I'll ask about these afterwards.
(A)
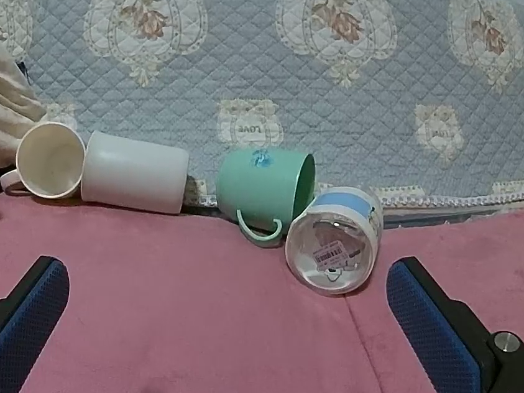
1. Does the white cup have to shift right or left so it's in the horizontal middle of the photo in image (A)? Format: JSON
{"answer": "right"}
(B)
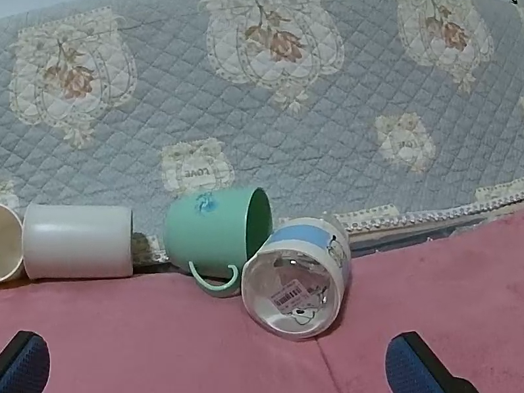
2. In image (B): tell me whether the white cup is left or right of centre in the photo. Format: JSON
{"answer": "left"}
